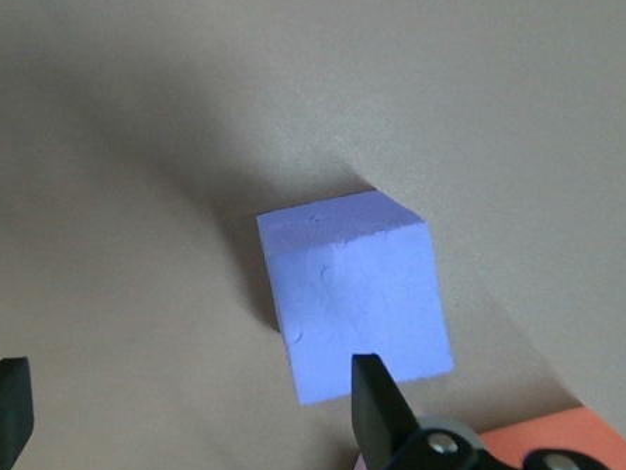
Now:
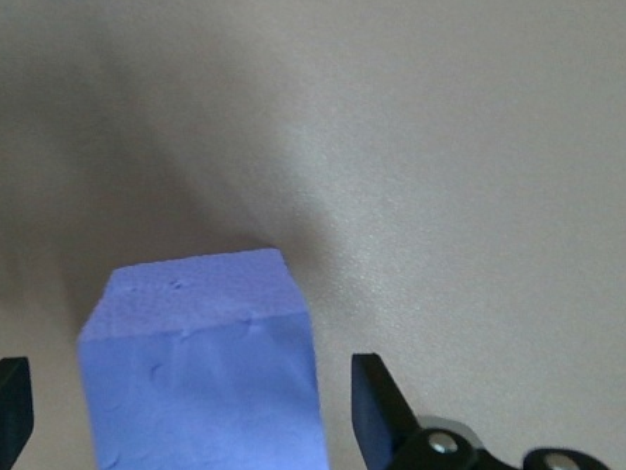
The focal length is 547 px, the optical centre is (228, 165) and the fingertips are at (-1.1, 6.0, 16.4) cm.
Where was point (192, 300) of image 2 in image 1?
[334, 226]
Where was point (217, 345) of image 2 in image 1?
[366, 249]
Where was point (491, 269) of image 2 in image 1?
[542, 193]
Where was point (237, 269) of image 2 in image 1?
[356, 205]
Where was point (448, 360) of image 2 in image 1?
[511, 266]
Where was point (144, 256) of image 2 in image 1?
[277, 203]
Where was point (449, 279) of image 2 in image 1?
[508, 203]
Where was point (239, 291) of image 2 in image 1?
[368, 217]
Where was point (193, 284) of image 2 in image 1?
[328, 217]
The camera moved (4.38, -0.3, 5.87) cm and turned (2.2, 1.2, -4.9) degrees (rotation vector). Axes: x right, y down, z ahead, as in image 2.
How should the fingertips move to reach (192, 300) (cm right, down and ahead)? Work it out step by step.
Same point in image 1: (334, 226)
Lens distortion: small
Without the rotation = (334, 226) rotated by (-2.2, -1.2, 4.9) degrees = (316, 255)
Parallax in x = 316 - 192 = 124 px
Pixels from centre = 316 - 228 = 88 px
Depth = (focal length * move right - pixels from centre * move ahead) / parallax = (547 * 4.38 - 88 * 5.87) / 124 = (2395.86 - 516.56) / 124 = 1879.3 / 124 = 15.2 cm
Right of the camera = (x - centre x) * depth / focal length = (192 - 228) * 15.2 / 547 = -1.0 cm
Down from the camera = (y - centre y) * depth / focal length = (300 - 165) * 15.2 / 547 = 3.8 cm
From the fingertips = (right, down, depth) - fingertips = (-1.0, 3.8, 15.2) - (-1.1, 6.0, 16.4) = (0.1, -2.2, -1.2) cm
Between the fingers? no
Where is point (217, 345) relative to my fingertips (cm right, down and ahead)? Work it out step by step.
Same point in image 1: (366, 249)
Lens distortion: small
Without the rotation = (366, 249) rotated by (-2.2, -1.2, 4.9) degrees = (346, 281)
Parallax in x = 346 - 217 = 129 px
Pixels from centre = 346 - 228 = 118 px
Depth = (focal length * move right - pixels from centre * move ahead) / parallax = (547 * 4.38 - 118 * 5.87) / 129 = (2395.86 - 692.66) / 129 = 1703.2 / 129 = 13.2 cm
Right of the camera = (x - centre x) * depth / focal length = (217 - 228) * 13.2 / 547 = -0.3 cm
Down from the camera = (y - centre y) * depth / focal length = (345 - 165) * 13.2 / 547 = 4.3 cm
From the fingertips = (right, down, depth) - fingertips = (-0.3, 4.3, 13.2) - (-1.1, 6.0, 16.4) = (0.8, -1.7, -3.2) cm
Between the fingers? no
